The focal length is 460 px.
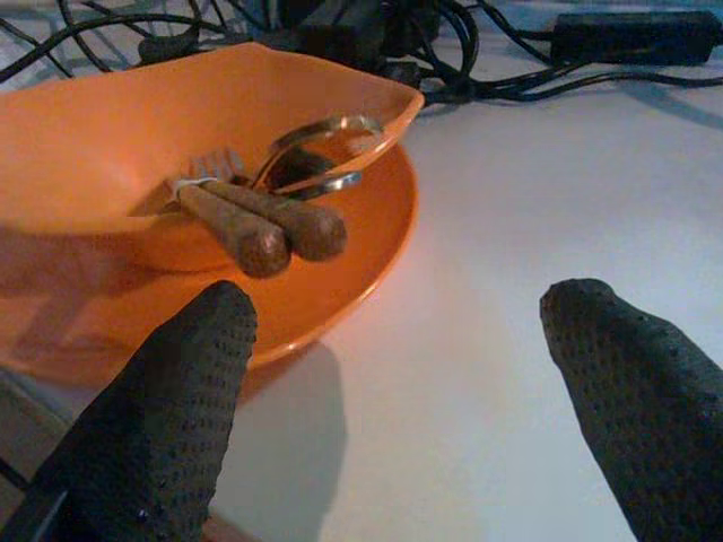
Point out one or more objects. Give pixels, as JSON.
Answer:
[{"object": "orange plate", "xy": [338, 265]}]

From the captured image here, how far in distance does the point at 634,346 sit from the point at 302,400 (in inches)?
4.62

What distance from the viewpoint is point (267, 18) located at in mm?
517

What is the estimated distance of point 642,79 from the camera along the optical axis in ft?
1.22

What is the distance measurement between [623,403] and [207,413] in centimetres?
6.7

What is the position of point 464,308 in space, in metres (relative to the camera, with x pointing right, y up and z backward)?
(0.041, -0.016, -0.189)

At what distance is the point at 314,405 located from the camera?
161mm

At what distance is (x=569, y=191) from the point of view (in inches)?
10.04

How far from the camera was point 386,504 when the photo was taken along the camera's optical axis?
0.443 feet

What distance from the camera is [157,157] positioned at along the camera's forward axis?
24.6 centimetres

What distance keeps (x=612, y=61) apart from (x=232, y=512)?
1.508 feet

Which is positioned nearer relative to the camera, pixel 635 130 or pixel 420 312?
pixel 420 312

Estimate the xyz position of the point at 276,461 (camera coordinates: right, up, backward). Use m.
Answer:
(-0.029, -0.062, -0.147)

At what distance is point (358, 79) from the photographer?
225 mm

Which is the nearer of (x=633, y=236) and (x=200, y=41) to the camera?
(x=633, y=236)

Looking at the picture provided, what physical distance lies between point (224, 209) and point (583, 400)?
0.10m

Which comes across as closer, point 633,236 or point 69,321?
point 69,321

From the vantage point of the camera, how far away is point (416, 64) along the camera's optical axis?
0.34 meters
